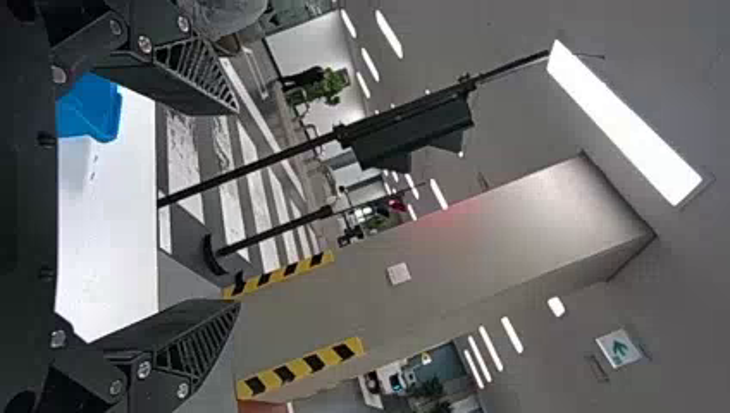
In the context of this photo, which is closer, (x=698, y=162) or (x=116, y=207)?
(x=116, y=207)

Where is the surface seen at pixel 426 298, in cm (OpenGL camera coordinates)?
(33.9, -57.6, -229.3)

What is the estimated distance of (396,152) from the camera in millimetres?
2149

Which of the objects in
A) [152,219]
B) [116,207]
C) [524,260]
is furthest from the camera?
[524,260]

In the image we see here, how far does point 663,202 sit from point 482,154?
2477 mm

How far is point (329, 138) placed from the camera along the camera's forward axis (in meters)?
2.114

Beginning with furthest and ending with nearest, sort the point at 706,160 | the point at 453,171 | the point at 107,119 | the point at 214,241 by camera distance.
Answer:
the point at 453,171
the point at 214,241
the point at 706,160
the point at 107,119

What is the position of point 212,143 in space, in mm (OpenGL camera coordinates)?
(-1498, 579, -3530)

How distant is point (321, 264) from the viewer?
8.360 ft

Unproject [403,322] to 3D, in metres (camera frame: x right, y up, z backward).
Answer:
(0.197, -0.709, -2.243)

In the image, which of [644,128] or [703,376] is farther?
[703,376]

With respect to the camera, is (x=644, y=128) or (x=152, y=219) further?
(x=644, y=128)

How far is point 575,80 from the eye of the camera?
2.366 metres

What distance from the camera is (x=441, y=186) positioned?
22.901 feet

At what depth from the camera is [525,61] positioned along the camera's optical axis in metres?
2.108

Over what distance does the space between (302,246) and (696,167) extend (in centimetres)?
463.0

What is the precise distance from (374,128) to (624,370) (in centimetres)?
302.5

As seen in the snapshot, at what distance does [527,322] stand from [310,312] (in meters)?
3.847

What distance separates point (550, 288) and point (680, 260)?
0.738m

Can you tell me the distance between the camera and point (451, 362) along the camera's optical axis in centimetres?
932.9

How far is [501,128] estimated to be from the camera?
12.457ft

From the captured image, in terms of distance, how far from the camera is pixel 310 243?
243.44 inches

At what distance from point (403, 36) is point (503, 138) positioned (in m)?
2.978
